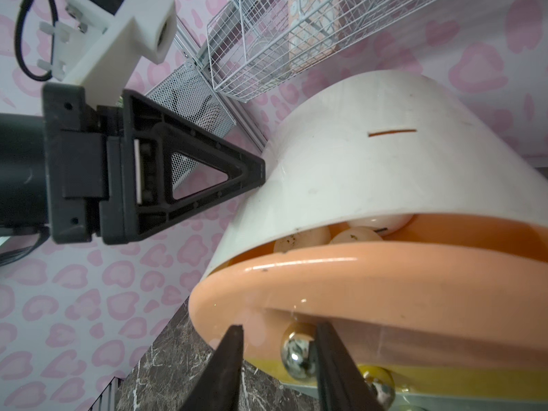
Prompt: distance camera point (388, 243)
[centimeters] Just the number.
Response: 7.9

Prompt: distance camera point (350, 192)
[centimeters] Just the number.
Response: 9.6

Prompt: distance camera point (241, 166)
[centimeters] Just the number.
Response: 13.7

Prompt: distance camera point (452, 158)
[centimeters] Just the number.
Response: 9.6

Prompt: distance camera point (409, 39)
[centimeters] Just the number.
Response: 32.3

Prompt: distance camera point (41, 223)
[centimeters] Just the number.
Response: 12.6

